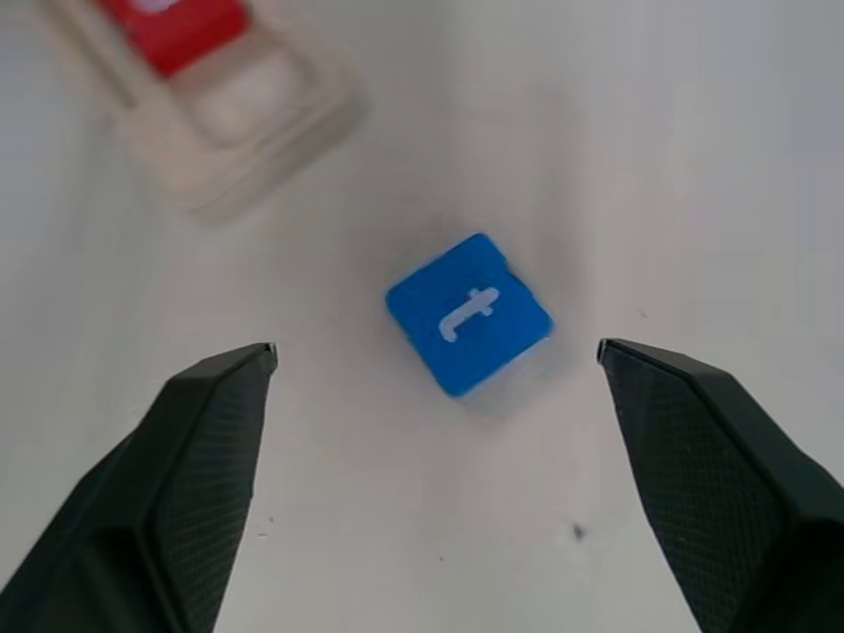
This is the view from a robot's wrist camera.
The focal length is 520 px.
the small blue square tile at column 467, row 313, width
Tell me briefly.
Approximately 3.5 cm.
